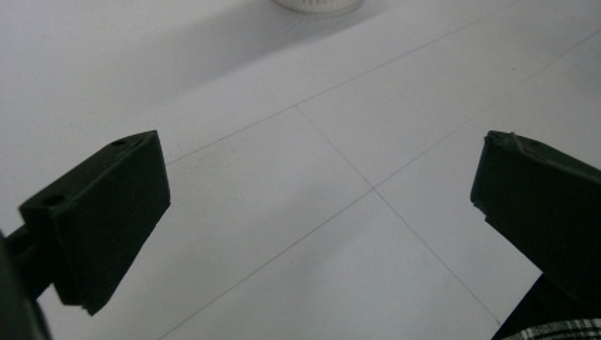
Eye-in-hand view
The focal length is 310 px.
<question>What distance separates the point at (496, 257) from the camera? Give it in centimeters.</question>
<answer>20.1</answer>
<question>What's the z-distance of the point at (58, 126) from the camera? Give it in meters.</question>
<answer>0.212</answer>
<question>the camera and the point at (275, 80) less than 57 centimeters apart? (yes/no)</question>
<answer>Yes</answer>
